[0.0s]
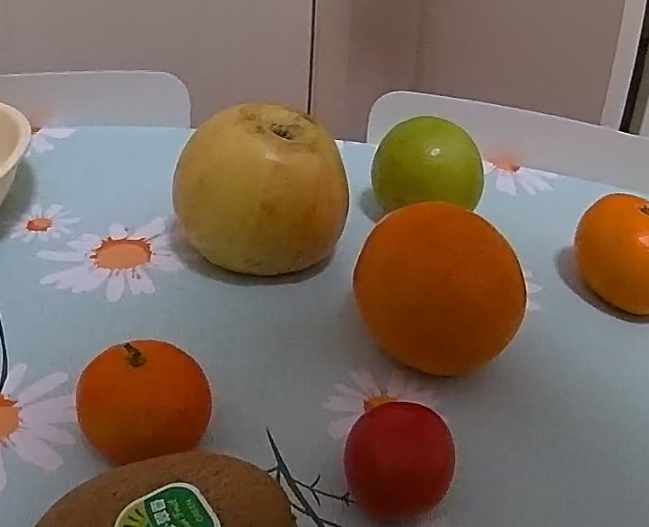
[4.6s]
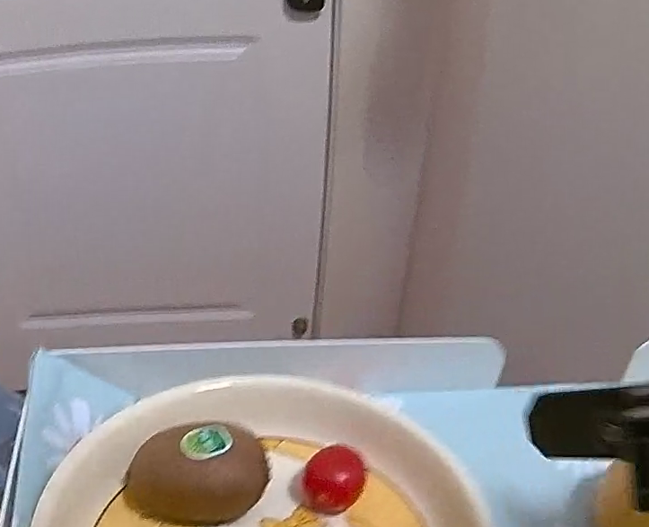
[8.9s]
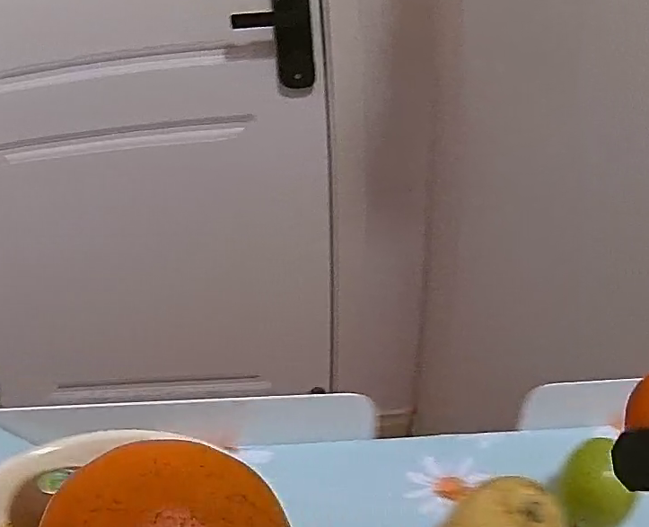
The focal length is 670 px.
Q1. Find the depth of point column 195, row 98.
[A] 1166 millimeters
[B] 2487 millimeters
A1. A

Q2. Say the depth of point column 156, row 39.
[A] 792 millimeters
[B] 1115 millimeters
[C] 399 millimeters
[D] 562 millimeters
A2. B

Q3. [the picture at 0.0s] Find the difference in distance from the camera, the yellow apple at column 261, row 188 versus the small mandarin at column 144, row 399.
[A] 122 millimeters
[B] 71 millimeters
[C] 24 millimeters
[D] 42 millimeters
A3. B

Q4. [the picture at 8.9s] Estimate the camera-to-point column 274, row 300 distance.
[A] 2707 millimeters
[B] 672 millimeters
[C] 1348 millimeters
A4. C

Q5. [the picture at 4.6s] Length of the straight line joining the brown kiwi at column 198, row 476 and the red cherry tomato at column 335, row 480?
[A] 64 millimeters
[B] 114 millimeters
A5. A

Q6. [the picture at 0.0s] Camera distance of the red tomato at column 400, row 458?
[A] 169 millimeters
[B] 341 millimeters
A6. A

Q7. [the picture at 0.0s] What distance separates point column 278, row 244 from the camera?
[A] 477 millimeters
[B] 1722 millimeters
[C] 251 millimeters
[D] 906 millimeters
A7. C

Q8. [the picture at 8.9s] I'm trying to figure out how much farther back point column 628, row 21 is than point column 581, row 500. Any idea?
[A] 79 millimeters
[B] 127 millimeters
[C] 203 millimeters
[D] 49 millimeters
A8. C

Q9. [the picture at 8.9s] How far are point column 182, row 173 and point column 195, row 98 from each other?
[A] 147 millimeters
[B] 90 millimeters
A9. A

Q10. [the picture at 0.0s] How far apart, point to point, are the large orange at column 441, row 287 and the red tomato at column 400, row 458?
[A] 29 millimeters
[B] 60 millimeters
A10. B

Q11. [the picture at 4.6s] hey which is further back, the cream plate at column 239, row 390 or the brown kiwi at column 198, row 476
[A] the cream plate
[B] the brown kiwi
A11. A

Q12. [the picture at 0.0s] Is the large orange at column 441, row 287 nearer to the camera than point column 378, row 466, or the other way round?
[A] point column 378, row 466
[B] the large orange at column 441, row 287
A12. A

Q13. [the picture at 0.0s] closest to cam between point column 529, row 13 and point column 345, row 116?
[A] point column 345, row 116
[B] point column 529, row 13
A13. B

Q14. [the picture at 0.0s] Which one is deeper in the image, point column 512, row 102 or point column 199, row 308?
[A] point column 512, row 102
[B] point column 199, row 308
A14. A

